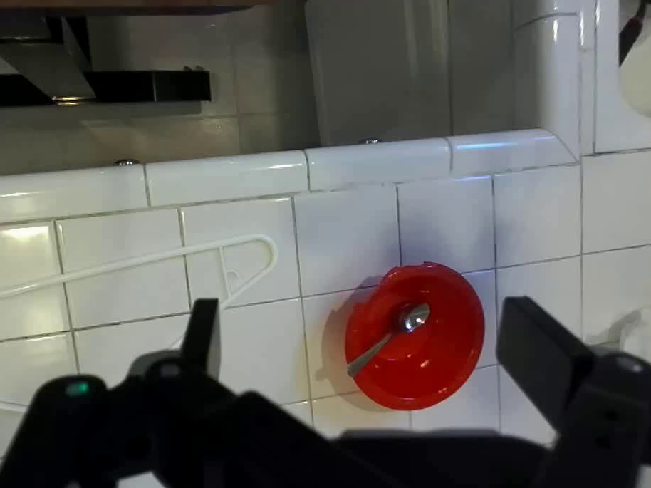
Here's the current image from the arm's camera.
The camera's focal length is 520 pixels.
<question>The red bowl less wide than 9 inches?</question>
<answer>yes</answer>
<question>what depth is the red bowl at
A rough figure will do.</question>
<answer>21 inches</answer>
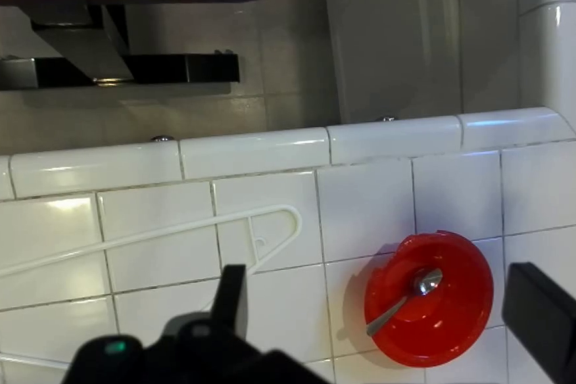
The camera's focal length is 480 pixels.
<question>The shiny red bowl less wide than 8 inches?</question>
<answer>yes</answer>
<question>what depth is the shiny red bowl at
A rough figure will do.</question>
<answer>21 inches</answer>
